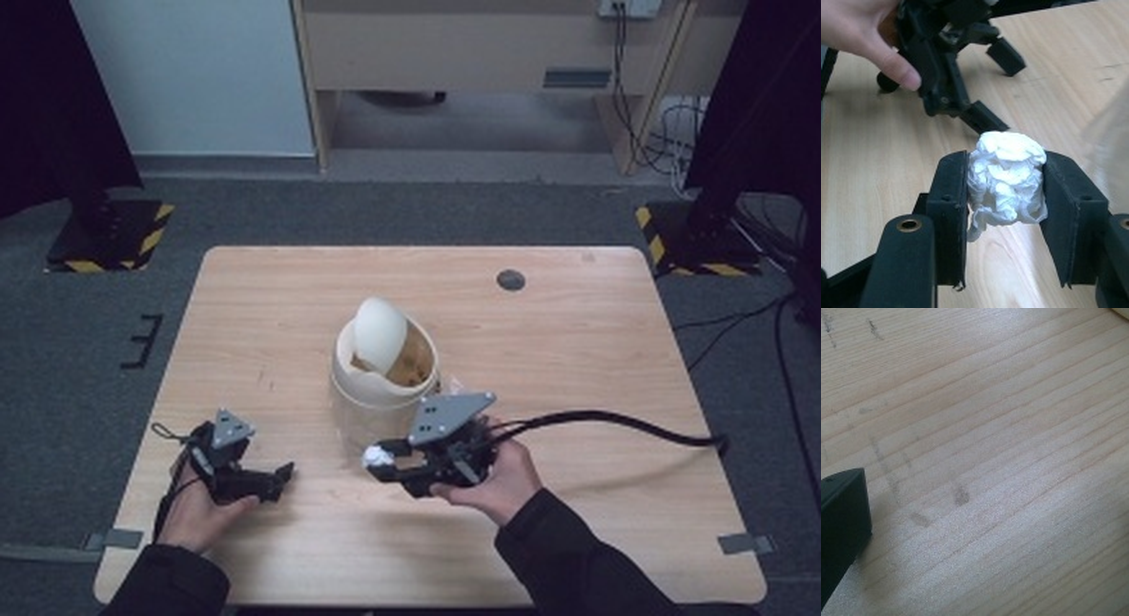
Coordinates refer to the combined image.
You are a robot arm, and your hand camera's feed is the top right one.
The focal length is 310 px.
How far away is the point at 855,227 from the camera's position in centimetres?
22.9

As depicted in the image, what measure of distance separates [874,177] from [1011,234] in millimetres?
124

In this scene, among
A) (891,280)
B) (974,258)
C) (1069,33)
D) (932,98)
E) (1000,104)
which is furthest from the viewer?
(1069,33)

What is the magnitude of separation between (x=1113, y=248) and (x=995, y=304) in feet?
0.477

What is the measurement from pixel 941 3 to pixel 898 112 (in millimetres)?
121

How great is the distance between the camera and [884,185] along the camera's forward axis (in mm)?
252

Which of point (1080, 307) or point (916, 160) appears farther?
point (916, 160)

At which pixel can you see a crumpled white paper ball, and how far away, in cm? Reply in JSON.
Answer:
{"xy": [1006, 177], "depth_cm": 9.3}

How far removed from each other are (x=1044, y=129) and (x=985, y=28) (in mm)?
113

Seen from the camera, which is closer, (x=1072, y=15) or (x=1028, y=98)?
(x=1028, y=98)

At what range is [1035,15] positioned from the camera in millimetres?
418

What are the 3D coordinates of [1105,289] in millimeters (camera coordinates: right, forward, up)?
(31, 71, -32)

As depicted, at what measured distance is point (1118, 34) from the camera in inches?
14.80

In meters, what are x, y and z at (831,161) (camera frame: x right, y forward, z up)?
(-0.128, 0.271, -0.007)

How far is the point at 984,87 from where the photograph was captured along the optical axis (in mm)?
327

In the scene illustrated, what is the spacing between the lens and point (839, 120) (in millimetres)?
305

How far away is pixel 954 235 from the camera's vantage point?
75 millimetres

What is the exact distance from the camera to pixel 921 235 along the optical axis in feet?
0.213
